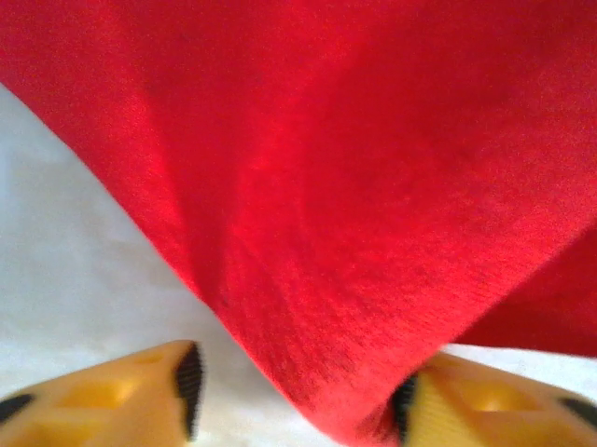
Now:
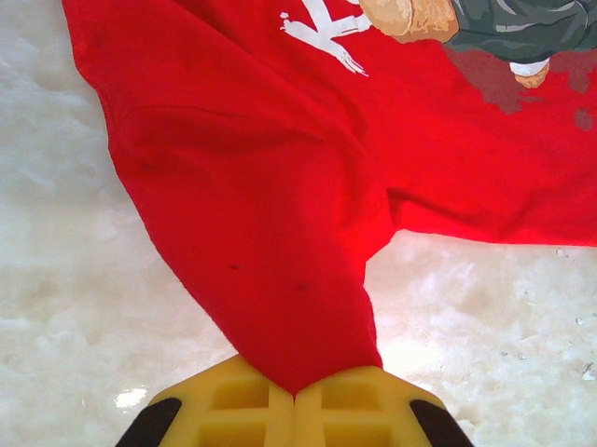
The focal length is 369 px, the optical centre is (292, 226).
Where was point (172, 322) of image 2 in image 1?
[53, 322]
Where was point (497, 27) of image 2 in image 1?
out of view
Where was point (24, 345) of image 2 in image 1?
out of view
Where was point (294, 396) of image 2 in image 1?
on the gripper
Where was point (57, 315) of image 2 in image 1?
out of view
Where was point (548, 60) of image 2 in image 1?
out of view
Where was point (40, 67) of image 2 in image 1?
out of view
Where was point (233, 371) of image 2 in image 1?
on the gripper
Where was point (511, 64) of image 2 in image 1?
out of view
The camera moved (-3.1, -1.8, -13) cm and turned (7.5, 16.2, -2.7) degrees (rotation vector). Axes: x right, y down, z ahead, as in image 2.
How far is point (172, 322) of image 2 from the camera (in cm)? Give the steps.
In image 1: (53, 322)
Lens distortion: small
With the camera's turn undone = (53, 322) rotated by (-7.5, -16.2, 2.7) degrees = (-163, 395)
Parallax in x = -163 - 172 = -335 px
Pixels from centre = -163 - 292 = -455 px
Depth = (focal length * move right - pixels from centre * move ahead) / parallax = (369 * (-3.1) - (-455) * (-13)) / (-335) = (-1143.9 - 5915) / (-335) = -7058.9 / (-335) = 21.1 cm
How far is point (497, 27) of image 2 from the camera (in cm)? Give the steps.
In image 1: out of view, so can't triangulate
Depth ~ 24.8 cm
